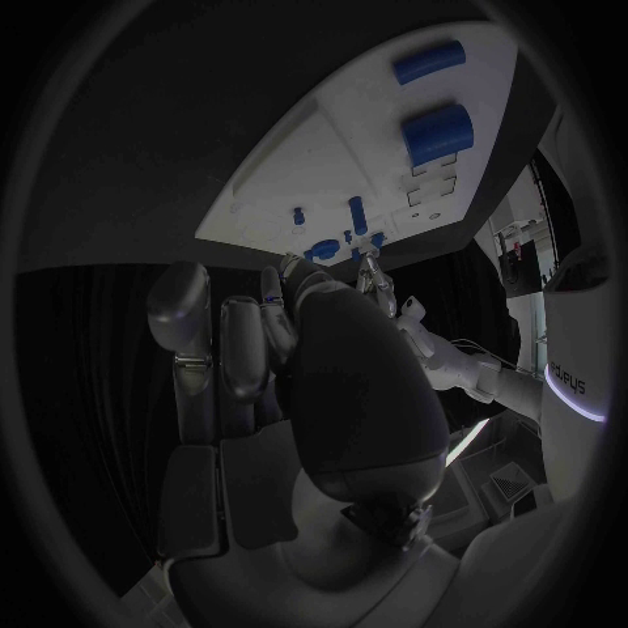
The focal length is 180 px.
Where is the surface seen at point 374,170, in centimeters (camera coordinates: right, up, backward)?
(7.4, 12.8, -16.5)

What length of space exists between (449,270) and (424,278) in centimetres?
21.7

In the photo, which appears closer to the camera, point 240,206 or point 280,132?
point 280,132

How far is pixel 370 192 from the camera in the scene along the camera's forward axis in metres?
0.185

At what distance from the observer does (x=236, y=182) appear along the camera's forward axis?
0.144 meters

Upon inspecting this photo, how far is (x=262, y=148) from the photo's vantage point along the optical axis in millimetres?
117

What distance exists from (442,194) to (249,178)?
0.237m

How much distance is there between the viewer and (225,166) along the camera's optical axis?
132 millimetres

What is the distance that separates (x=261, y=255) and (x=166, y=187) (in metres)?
0.236

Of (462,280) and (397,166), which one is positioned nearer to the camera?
(397,166)

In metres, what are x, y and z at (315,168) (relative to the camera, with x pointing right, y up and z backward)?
(0.006, 0.104, -0.137)

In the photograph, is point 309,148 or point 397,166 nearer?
point 309,148

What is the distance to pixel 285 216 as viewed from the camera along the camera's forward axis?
0.690ft

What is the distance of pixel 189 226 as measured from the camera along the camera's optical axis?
196mm

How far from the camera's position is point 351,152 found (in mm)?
130

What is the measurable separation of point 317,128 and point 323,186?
0.066m

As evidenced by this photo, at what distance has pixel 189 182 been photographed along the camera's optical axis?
0.434ft
